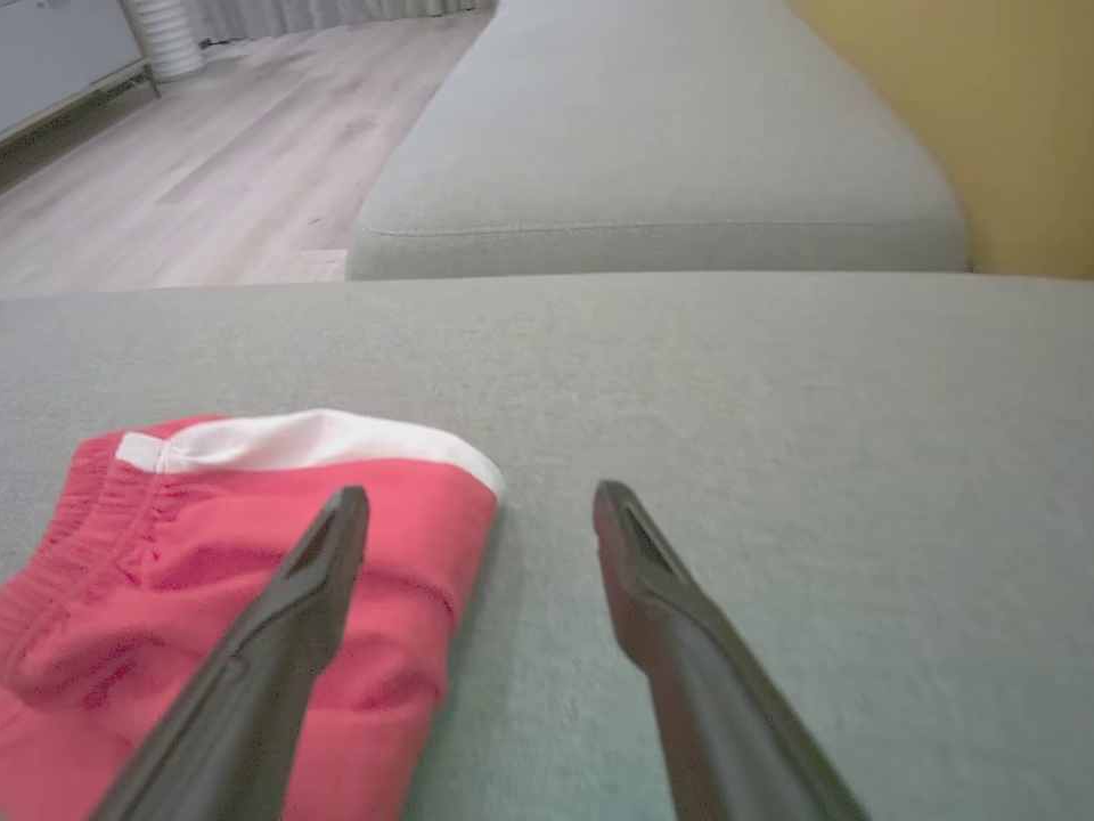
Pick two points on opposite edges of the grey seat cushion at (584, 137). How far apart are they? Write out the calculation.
Actual size ≈ 49.9 cm
Edges: (405, 140), (909, 133)
Size in the image = sqrt((909 - 405)^2 + (140 - 133)^2) = 504 px
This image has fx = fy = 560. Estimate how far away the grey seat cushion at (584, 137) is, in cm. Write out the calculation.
Distance from the camera = focal length * actual size / size in the image = 560 * 49.9 / 504 = 55.4 cm
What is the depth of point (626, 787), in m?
0.15
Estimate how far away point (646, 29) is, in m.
0.77
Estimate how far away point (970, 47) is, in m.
0.49
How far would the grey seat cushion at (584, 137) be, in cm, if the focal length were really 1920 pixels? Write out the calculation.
Distance from the camera = focal length * actual size / size in the image = 1920 * 49.9 / 504 = 190.1 cm
